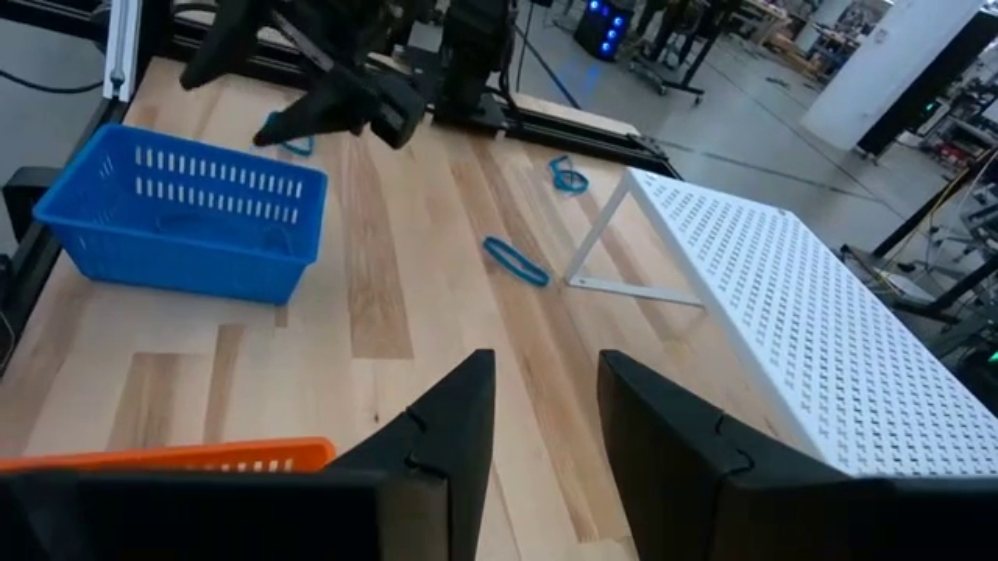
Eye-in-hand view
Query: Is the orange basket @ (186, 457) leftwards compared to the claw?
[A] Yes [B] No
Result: A
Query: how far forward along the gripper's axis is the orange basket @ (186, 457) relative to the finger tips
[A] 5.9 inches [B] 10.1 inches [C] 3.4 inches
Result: C
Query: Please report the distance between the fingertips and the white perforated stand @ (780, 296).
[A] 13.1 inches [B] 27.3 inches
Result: A
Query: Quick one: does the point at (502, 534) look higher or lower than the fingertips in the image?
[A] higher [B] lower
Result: B
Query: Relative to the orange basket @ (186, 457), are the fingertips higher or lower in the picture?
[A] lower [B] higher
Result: B
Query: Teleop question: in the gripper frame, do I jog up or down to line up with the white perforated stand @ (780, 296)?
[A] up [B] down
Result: B
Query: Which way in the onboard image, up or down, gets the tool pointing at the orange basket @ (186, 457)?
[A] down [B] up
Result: A
